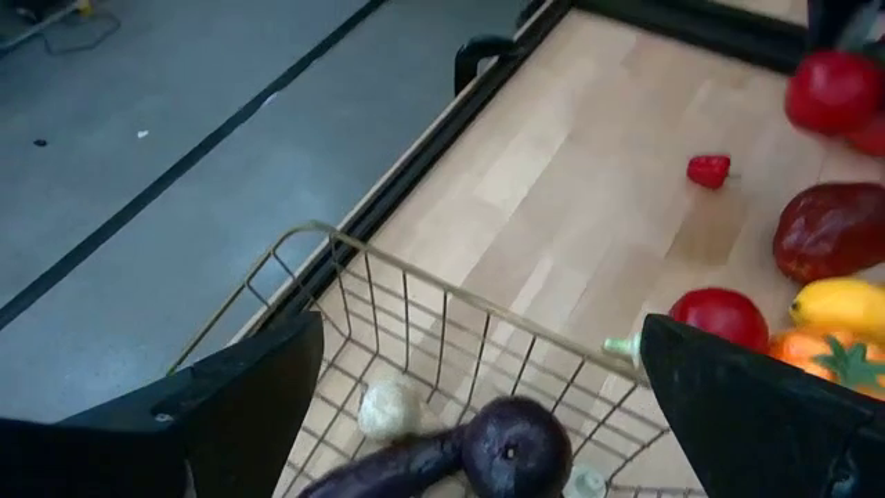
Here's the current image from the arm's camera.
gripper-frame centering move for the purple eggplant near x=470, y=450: 0.4 cm to the right / 15.2 cm down
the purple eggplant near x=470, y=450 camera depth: 27.4 cm
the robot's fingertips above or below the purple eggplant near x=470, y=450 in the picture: above
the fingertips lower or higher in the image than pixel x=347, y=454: higher
